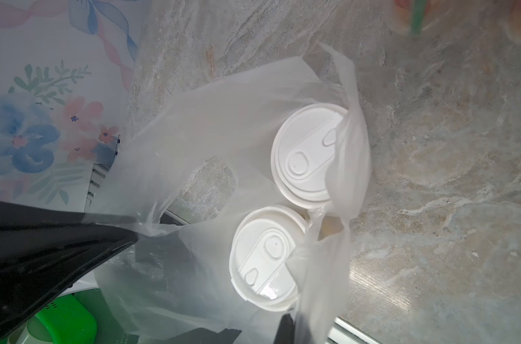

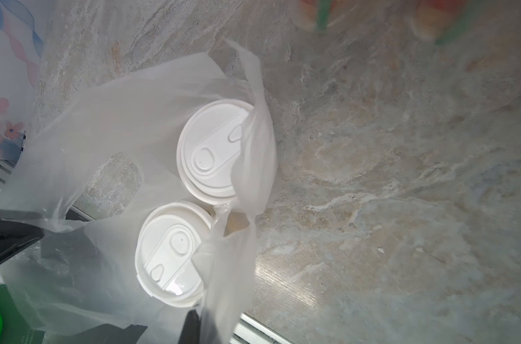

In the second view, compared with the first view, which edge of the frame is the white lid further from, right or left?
right
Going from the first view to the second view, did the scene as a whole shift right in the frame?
no
